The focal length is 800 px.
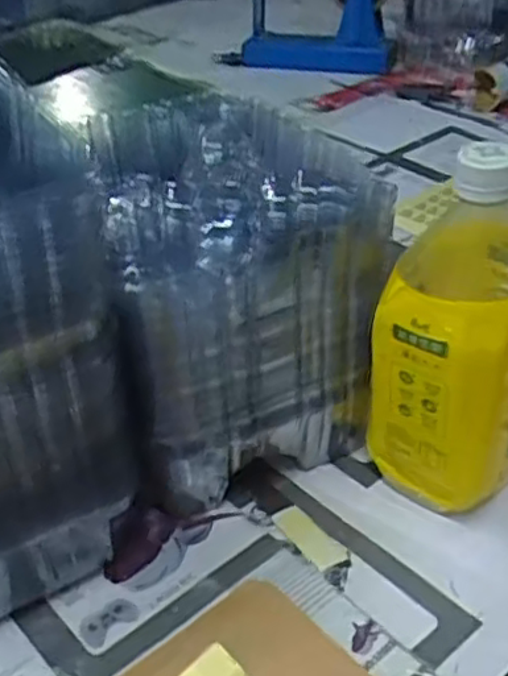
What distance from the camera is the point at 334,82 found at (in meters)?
1.034

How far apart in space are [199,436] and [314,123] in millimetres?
586

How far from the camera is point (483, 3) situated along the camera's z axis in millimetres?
973

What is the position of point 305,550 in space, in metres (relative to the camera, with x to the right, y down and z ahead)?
(0.029, 0.120, 0.443)

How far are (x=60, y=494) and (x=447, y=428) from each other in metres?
0.203

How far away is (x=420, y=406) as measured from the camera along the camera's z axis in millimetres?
425

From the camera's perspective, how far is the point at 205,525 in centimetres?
46.5

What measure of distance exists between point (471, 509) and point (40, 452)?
0.253 metres

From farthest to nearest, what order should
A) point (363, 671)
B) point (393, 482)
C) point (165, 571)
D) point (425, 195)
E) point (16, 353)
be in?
1. point (425, 195)
2. point (393, 482)
3. point (165, 571)
4. point (363, 671)
5. point (16, 353)

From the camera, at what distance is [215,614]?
0.410m

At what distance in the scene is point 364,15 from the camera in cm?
99.5

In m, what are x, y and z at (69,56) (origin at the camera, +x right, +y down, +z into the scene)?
(-0.271, -0.412, 1.195)

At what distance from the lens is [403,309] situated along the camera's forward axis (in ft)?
1.331

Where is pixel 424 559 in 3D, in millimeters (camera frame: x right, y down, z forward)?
(95, 124, 441)

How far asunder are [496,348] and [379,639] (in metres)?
0.159

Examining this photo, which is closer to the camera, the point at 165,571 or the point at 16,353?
the point at 16,353

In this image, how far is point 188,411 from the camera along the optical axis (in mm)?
416

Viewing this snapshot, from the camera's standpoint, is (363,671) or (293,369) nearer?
(363,671)

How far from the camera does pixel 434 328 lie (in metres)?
0.395

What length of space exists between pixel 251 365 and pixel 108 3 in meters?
1.088

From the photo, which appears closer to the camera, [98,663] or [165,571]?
[98,663]

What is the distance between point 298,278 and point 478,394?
10.9 centimetres

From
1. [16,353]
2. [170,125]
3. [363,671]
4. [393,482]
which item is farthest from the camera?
[170,125]
